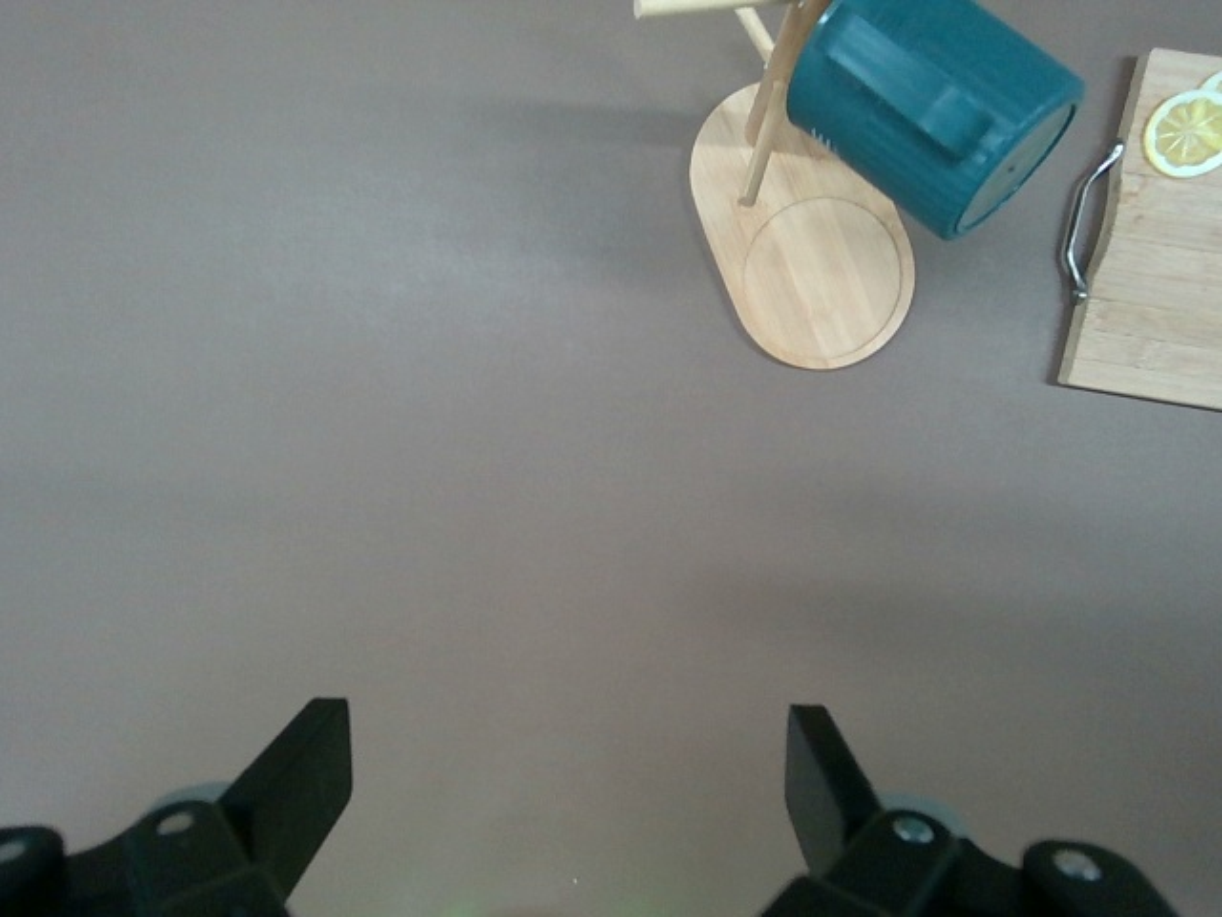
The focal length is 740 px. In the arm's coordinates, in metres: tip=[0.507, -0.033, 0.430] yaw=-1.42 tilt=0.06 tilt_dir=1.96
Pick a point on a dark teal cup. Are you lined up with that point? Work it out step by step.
Dark teal cup: at (927, 94)
Where the gripper would land: (636, 488)
Gap right in the picture ≈ 0.125 m
Gap up in the picture ≈ 0.191 m
Picture right, in the arm's axes = (cos(yaw), sin(yaw)) = (cos(-1.42), sin(-1.42)) = (0.150, -0.989)
Picture up, in the arm's axes = (-sin(yaw), cos(yaw)) = (0.989, 0.150)
Move = gap right × picture right + gap up × picture up = 0.125 × (0.150, -0.989) + 0.191 × (0.989, 0.150) = (0.208, -0.095) m
Goal = tip + move = (0.507, -0.033) + (0.208, -0.095) = (0.715, -0.128) m
Distance to move = √(0.208² + (-0.095)²) = 0.229 m
Lined up (within 0.02 m)? 0.229 ≥ 0.02, so no
